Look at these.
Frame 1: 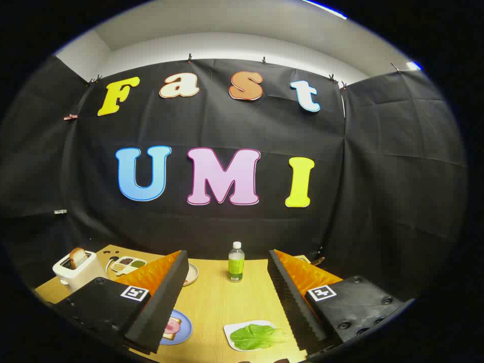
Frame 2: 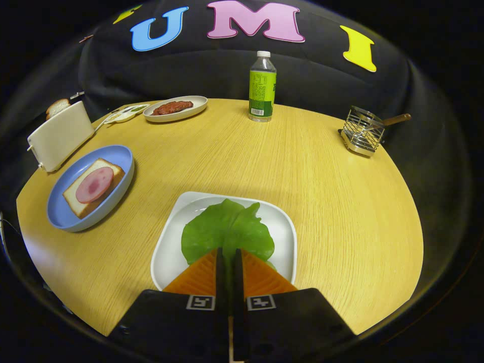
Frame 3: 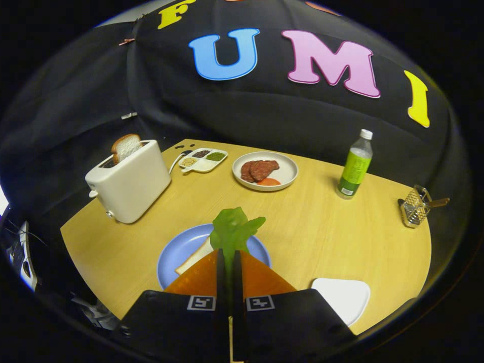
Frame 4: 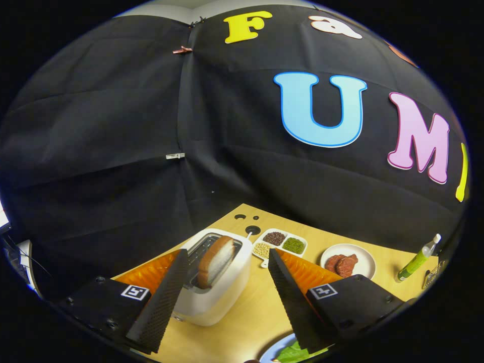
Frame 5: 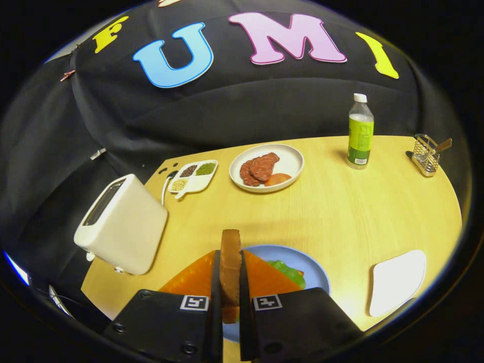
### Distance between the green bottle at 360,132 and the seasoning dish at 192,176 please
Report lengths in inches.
roughly 19.2 in

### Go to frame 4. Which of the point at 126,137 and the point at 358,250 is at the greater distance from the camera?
the point at 126,137

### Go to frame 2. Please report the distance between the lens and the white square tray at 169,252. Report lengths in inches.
roughly 5.8 in

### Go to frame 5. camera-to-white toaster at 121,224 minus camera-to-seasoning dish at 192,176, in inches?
roughly -10.5 in

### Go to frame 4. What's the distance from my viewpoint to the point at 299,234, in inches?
roughly 20.9 in

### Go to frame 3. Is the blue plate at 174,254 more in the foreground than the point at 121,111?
yes

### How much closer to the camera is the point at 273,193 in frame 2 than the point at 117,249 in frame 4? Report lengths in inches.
11.7 in

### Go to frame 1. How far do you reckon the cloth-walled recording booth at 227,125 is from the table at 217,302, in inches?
roughly 35.6 in

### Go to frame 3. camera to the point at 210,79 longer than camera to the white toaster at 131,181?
yes

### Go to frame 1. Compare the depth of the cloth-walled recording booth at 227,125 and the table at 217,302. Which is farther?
the cloth-walled recording booth

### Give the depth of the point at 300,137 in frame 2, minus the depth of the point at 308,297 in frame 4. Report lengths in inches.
11.1 in

